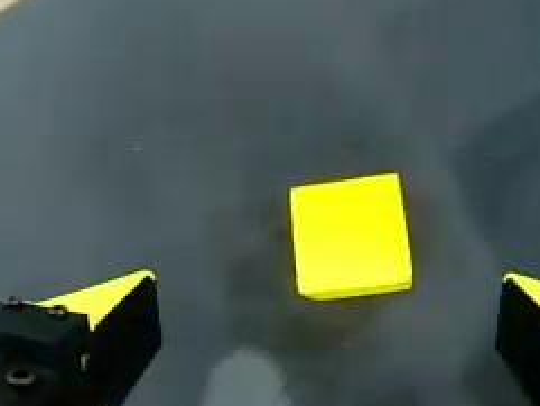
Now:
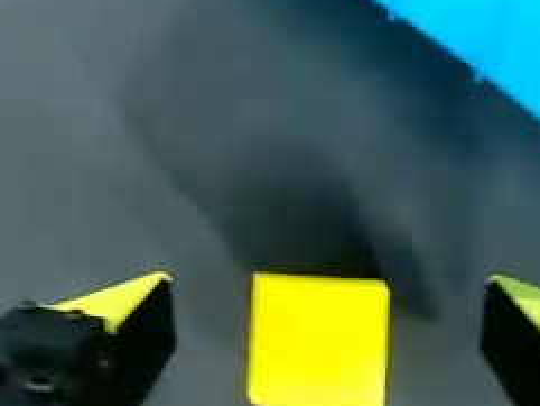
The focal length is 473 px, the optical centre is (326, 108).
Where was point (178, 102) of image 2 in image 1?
[524, 193]
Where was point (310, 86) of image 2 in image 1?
out of view
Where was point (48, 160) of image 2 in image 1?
hidden
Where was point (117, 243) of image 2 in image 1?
[428, 312]
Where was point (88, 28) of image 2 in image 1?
[432, 72]
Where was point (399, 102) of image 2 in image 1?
out of view
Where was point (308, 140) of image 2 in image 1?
out of view
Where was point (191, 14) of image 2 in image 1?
out of view
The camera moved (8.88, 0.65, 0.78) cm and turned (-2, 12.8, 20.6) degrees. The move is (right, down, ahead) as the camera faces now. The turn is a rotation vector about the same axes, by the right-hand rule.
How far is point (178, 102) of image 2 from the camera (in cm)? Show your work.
In image 1: (524, 193)
Lens distortion: too large to triangulate
Depth ≈ 15.5 cm
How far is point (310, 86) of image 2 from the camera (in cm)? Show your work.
In image 1: out of view, so can't triangulate
Depth ≈ 15.3 cm
